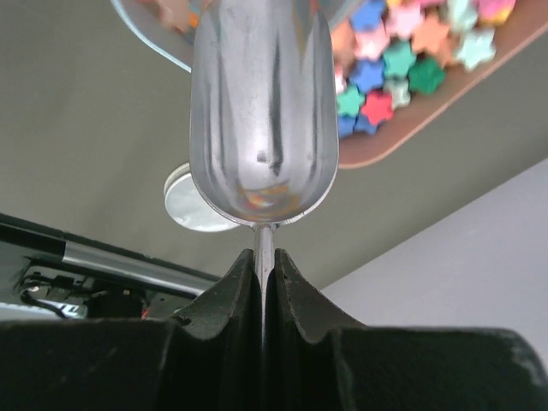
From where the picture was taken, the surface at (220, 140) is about 3.4 inches away.
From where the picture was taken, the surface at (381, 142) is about 9.8 inches away.
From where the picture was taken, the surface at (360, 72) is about 8.7 inches away.
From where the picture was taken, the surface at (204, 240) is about 14.3 inches away.
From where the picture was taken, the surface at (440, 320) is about 16.6 inches away.
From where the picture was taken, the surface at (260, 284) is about 3.9 inches away.
